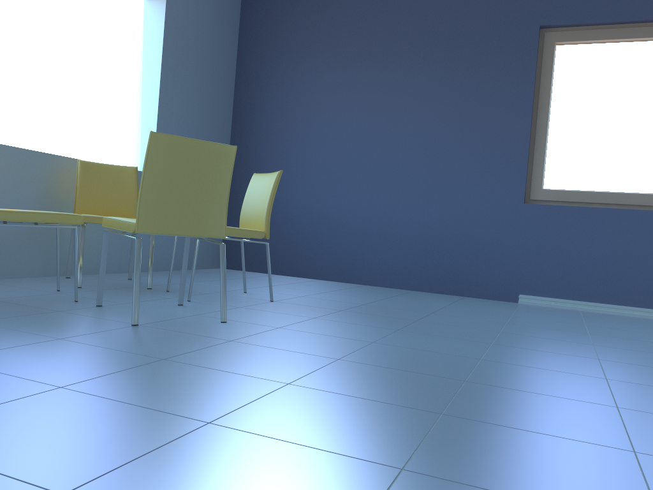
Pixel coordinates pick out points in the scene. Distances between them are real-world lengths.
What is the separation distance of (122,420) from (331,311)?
180 cm

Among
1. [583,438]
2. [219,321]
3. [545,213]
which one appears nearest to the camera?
[583,438]

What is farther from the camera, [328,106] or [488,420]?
[328,106]

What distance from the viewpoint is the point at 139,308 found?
2.43 metres

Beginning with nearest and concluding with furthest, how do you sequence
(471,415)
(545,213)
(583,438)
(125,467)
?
(125,467)
(583,438)
(471,415)
(545,213)

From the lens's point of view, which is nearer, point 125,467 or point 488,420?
point 125,467

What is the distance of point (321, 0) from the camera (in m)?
4.65

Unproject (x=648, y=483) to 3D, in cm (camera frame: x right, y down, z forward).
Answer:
(56, 41, 98)

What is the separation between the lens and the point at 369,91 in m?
4.49

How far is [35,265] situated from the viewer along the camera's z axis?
10.5 feet

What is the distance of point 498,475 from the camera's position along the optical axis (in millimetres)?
968

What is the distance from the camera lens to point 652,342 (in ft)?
8.69

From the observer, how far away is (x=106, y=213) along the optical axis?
3344 millimetres

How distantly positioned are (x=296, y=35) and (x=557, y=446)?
425cm

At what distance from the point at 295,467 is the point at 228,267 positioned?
4113 mm

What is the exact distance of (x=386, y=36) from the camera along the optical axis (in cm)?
444

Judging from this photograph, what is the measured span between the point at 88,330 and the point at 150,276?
1.24m

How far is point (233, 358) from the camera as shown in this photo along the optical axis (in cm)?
166

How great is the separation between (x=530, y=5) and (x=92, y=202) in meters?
3.26

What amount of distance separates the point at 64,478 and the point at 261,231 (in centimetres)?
216

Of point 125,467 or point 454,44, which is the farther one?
point 454,44

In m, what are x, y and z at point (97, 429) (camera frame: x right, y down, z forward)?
(-0.42, 0.33, 1.03)

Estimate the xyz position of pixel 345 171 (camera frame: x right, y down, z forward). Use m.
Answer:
(0.15, -0.59, 4.55)
